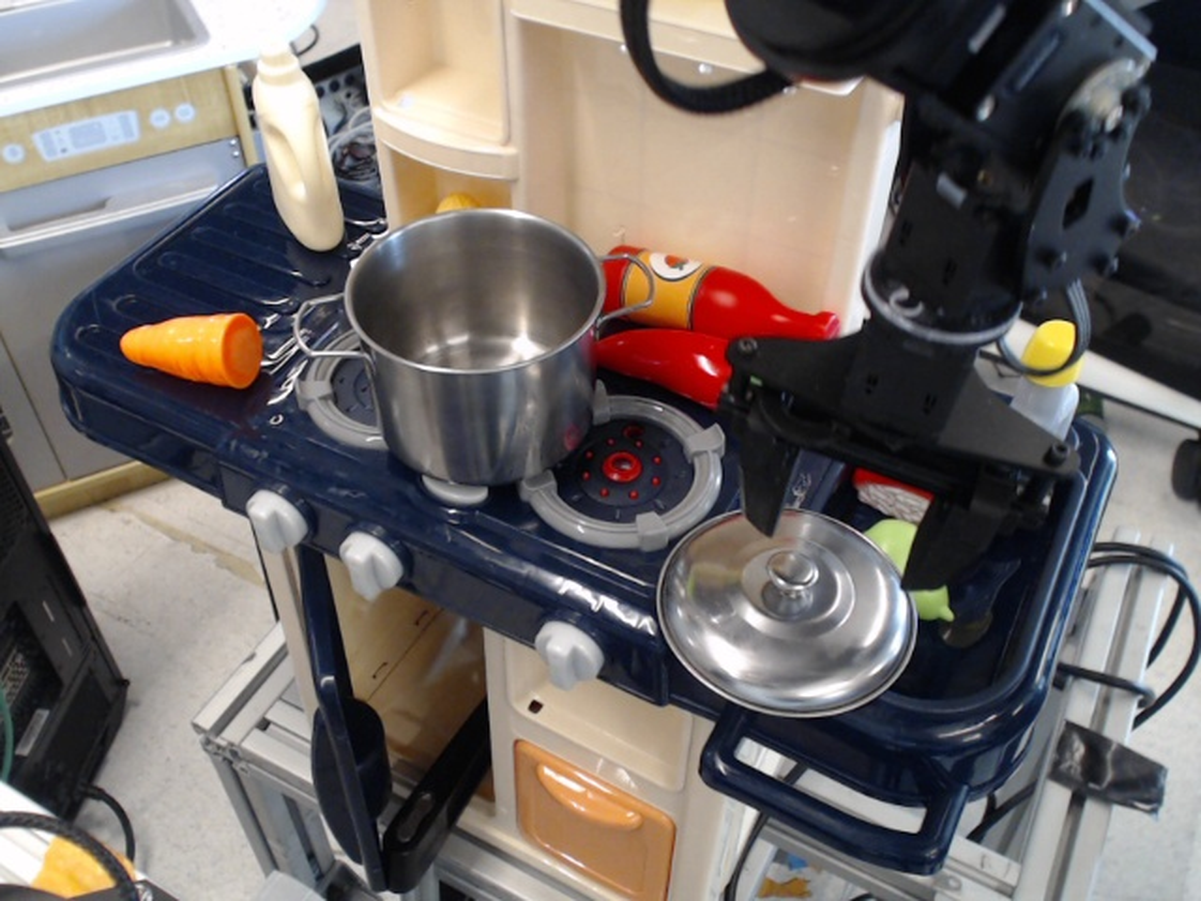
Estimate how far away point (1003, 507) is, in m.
0.325
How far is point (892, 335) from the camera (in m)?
0.297
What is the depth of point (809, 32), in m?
0.180
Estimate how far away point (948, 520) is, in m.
0.333
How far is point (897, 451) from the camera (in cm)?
33.9
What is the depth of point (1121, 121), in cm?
23.6
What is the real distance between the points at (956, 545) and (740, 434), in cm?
7.2
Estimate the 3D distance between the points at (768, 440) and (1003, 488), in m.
0.068
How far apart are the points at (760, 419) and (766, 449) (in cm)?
1.0
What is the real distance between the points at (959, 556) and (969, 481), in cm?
2.5
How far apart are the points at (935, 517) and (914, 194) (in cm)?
12.2
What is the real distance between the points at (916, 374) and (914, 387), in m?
0.005
